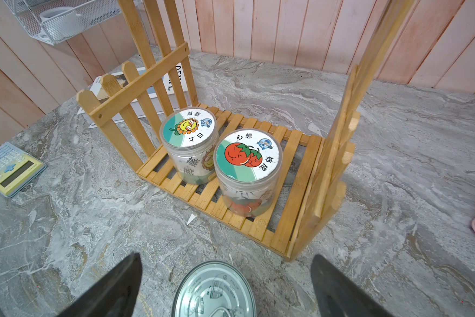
| left-right and up-down from the gripper's centerline to the sunflower-lidded jar near column 190, row 136 | left by 2.0 inches / up by 0.2 inches |
| the tomato-lidded jar near column 247, row 152 lateral side vs the fingertips | right |
